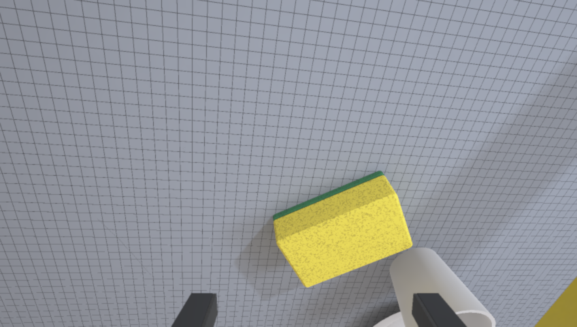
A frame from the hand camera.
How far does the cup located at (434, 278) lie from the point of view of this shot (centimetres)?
~30.1 cm
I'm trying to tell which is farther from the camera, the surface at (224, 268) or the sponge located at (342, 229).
The surface at (224, 268)
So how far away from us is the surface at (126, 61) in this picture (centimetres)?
~21.1 cm
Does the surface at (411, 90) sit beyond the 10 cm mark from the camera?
Yep
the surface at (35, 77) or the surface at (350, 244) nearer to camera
The surface at (35, 77)
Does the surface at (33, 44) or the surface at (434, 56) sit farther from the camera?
The surface at (434, 56)
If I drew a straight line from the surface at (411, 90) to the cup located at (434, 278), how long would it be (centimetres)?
~16.5 cm
